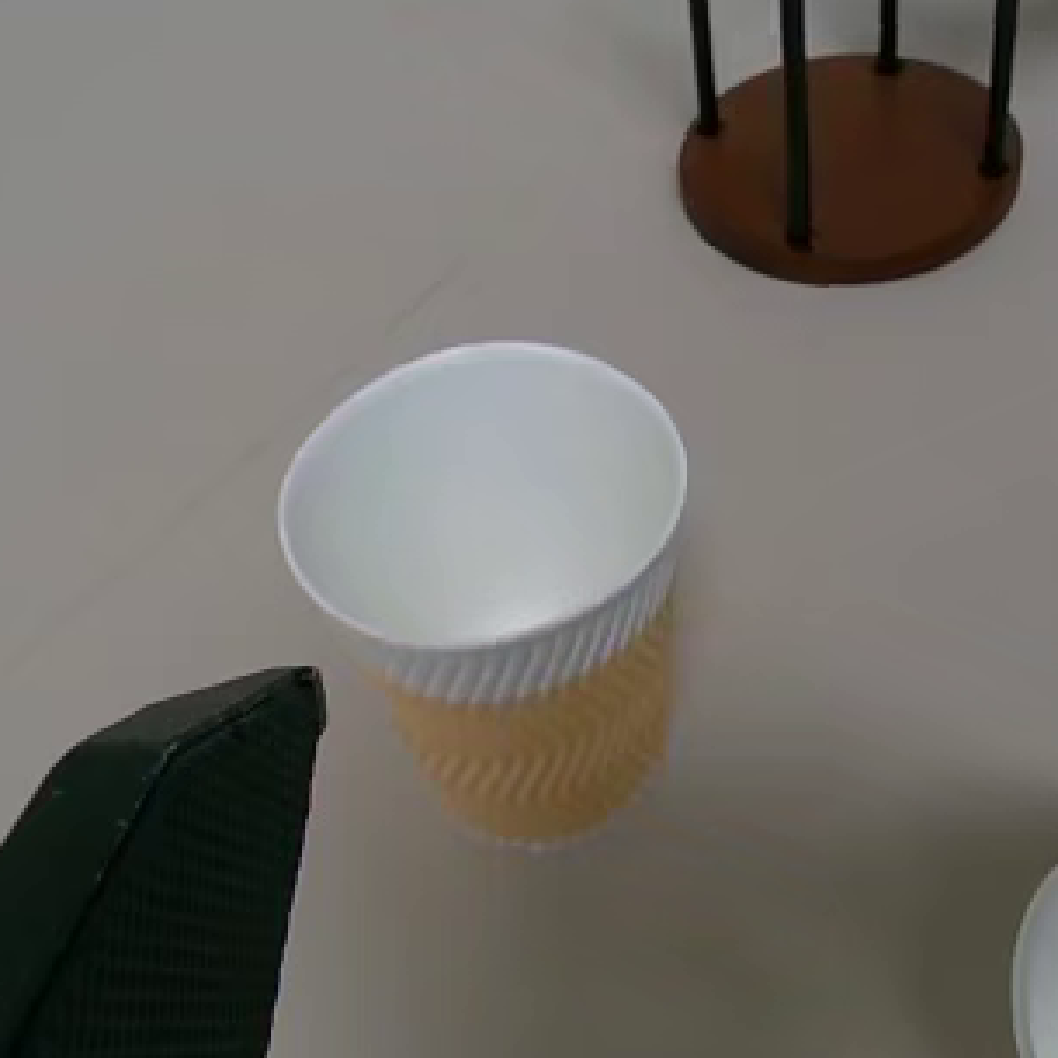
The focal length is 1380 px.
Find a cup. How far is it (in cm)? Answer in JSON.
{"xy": [480, 515], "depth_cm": 25.9}
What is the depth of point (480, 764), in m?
0.241
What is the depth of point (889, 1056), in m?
0.251
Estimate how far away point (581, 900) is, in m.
0.276
